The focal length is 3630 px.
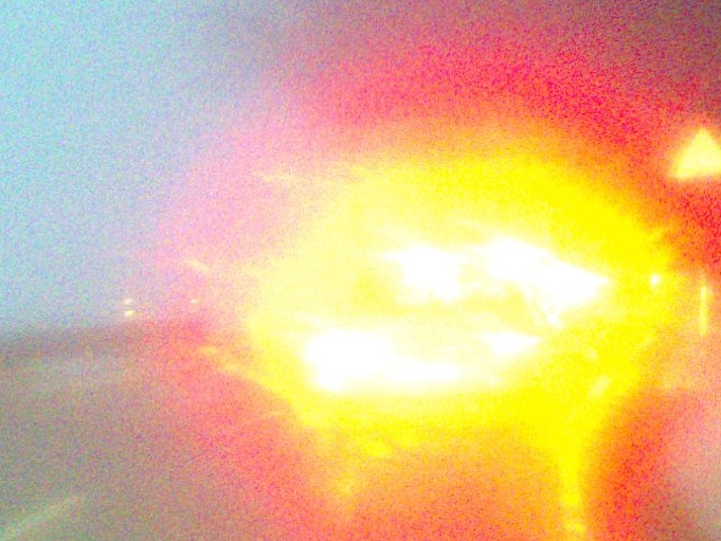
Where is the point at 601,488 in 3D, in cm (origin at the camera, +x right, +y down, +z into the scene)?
(145, 130, 2185)

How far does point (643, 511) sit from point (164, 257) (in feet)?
98.8

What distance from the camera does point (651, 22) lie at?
42.6 meters

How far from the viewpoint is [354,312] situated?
2799 centimetres

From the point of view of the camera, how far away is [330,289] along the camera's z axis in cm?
2805

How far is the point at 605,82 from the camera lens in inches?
1683

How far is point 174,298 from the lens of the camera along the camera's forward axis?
4949cm

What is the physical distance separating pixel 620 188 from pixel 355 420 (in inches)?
608

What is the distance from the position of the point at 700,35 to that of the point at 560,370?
1530 centimetres

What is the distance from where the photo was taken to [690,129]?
42.6 metres

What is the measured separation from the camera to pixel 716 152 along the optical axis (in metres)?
42.7

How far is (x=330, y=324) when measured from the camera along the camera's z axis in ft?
91.9

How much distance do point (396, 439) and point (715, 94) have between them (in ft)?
51.0

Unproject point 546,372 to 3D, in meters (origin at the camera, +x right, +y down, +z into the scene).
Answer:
(1.42, 0.77, 27.87)

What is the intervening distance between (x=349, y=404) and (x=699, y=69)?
15.6 metres

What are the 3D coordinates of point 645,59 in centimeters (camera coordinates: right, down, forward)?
(333, -245, 4264)

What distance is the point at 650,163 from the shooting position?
4276 cm
